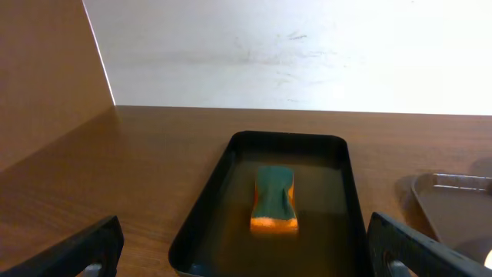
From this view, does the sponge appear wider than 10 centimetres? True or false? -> false
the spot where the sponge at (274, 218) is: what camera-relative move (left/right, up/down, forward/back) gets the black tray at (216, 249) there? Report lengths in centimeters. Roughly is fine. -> right 7; up 3; forward 1
